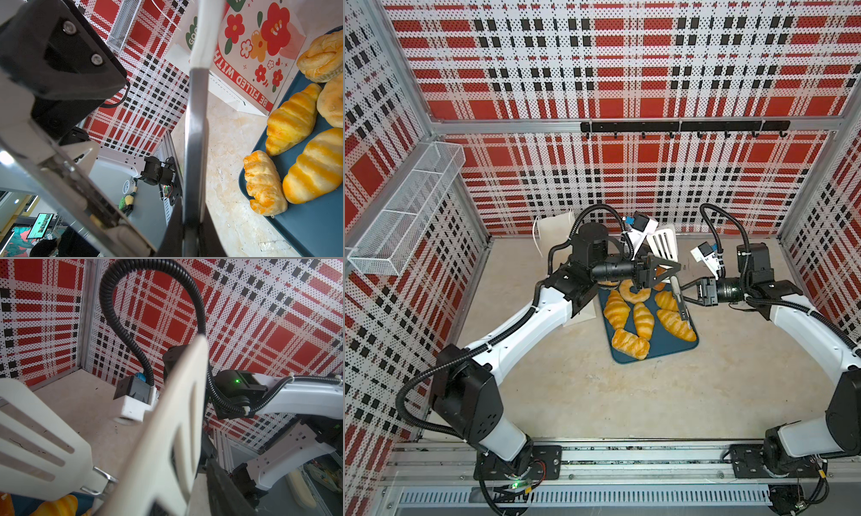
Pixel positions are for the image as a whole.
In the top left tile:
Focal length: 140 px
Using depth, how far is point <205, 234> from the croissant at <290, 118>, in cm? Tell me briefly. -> Point <205, 234> and the croissant at <290, 118> sit about 27.7cm from each other.
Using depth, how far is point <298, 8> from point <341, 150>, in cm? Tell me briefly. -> Point <298, 8> and point <341, 150> sit about 41.2cm from each other.
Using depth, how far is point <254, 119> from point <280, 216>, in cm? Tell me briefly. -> Point <254, 119> and point <280, 216> sit about 21.5cm from each other.
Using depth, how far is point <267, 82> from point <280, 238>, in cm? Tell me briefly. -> Point <267, 82> and point <280, 238> sit about 29.6cm from each other.
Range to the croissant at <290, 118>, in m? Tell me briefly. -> Relative to the camera, the croissant at <290, 118> sits at a depth of 0.242m.
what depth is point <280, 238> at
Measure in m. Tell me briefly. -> Seen from the camera, point <280, 238> lies at a depth of 0.240m.
